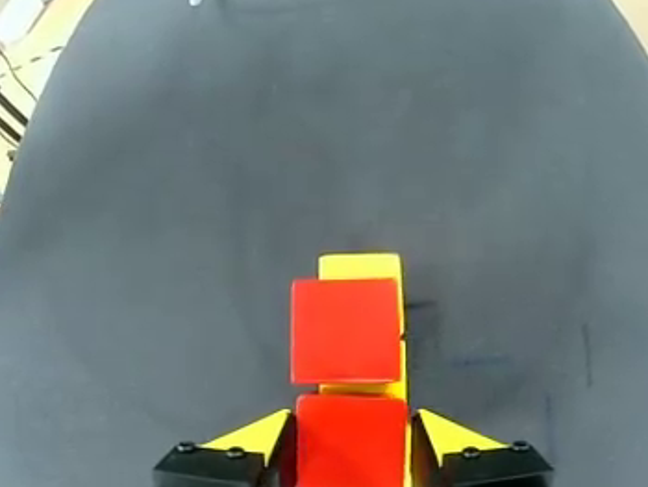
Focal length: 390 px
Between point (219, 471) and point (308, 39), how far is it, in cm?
About 32.7 centimetres.
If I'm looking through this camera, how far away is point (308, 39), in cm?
About 30.9 centimetres.
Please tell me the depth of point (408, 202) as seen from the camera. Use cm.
About 24.7 centimetres.
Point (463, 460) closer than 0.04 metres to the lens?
Nope.
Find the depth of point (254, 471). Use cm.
About 7.7 centimetres.
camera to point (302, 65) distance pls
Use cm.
About 29.8 centimetres.
